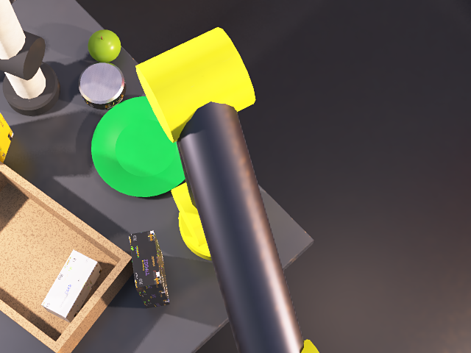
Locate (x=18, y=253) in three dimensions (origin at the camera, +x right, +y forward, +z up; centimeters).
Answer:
(-38.3, 176.8, -13.6)

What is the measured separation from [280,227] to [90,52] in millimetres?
481

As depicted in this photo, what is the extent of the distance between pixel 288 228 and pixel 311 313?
3.025 feet

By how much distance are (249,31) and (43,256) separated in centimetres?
134.5

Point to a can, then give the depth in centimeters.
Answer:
(102, 85), 183.6 centimeters

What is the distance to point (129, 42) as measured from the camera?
9.586ft

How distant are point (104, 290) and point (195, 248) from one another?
0.17m

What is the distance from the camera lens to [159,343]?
171.4cm

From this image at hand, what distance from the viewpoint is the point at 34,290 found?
1746 mm

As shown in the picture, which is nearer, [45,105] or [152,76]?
[152,76]

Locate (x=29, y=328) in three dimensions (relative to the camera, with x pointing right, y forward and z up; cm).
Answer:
(-34.1, 165.2, -25.1)

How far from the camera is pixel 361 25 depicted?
2.92 m

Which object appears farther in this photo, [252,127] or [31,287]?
[252,127]

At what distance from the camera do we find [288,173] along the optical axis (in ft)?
9.12

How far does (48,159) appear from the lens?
1828 millimetres

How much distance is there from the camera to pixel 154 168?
1814 millimetres

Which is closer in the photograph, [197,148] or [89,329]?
[197,148]

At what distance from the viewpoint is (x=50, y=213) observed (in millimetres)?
1791

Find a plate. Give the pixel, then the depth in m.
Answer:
[135,151], 1.826 m
